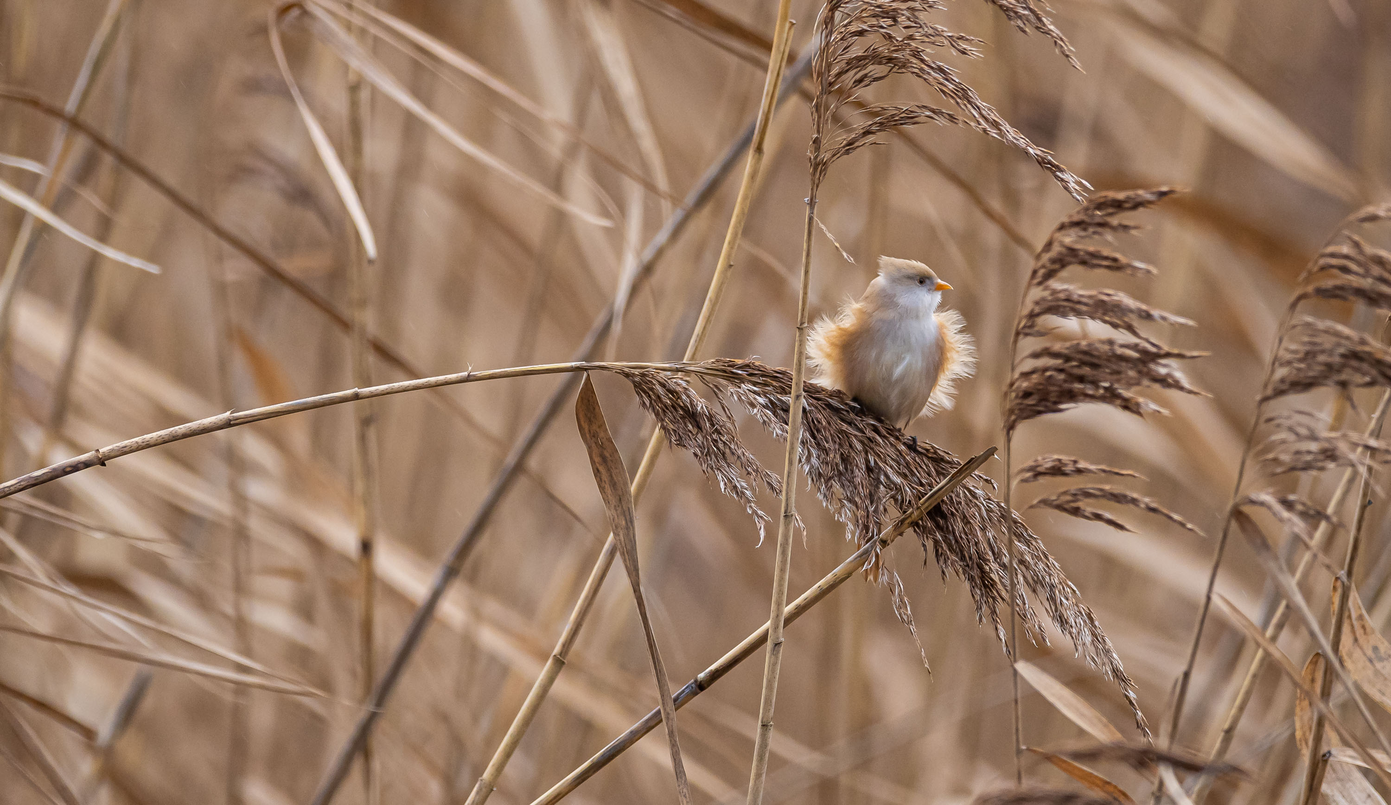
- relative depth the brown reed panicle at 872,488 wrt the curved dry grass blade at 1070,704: 6.8 cm
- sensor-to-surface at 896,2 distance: 43.8 cm
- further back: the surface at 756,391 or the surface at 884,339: The surface at 884,339
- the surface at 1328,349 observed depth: 41.4 cm
